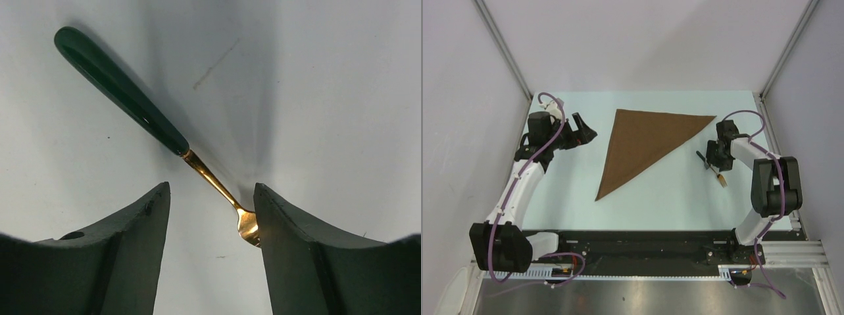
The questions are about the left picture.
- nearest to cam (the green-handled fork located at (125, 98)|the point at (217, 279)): the green-handled fork located at (125, 98)
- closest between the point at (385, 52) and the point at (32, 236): the point at (385, 52)
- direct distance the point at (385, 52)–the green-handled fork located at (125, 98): 13 centimetres
